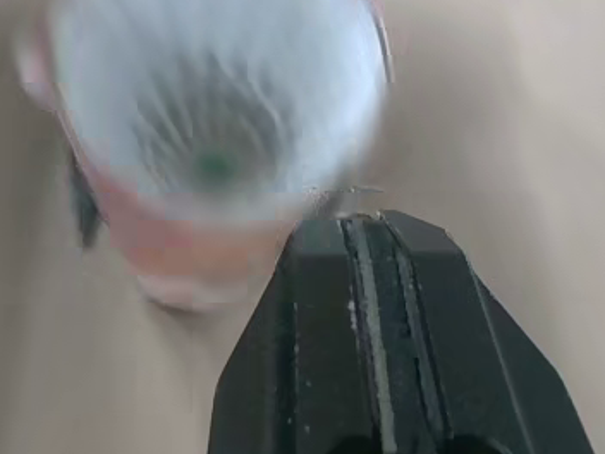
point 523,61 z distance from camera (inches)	14
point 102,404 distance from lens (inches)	10
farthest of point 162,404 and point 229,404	point 162,404
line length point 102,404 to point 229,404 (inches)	8
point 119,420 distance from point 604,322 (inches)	8
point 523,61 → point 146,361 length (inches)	10
